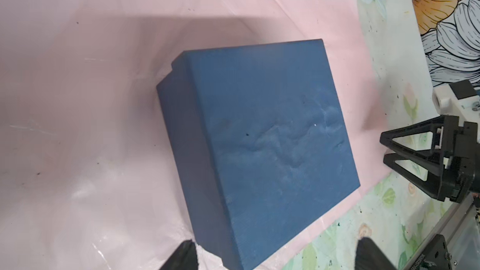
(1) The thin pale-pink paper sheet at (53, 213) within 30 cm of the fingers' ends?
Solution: yes
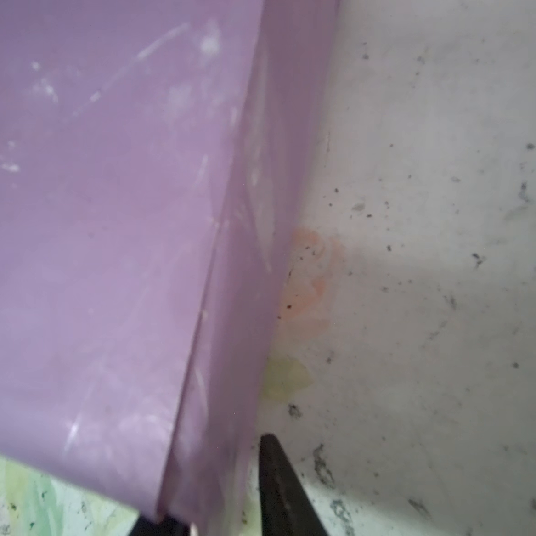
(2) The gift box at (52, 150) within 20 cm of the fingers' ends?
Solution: yes
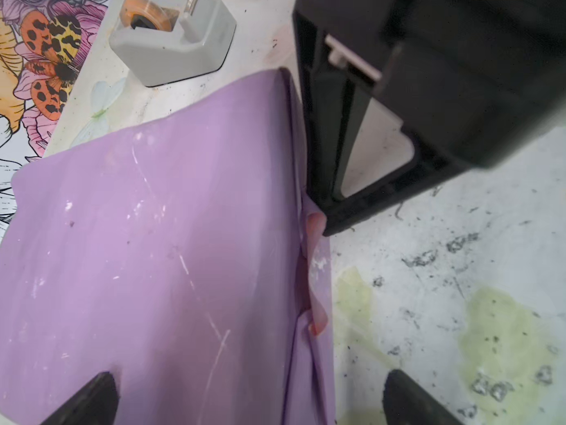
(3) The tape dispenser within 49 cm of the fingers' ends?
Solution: yes
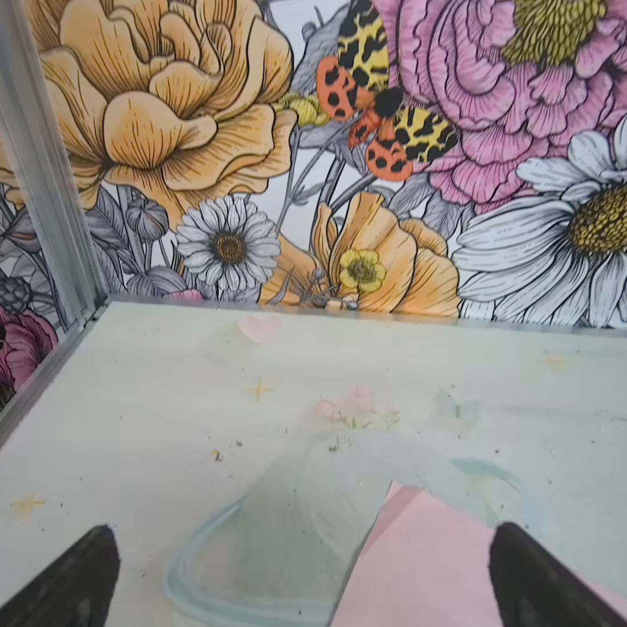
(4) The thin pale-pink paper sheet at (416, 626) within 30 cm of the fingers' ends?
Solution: yes
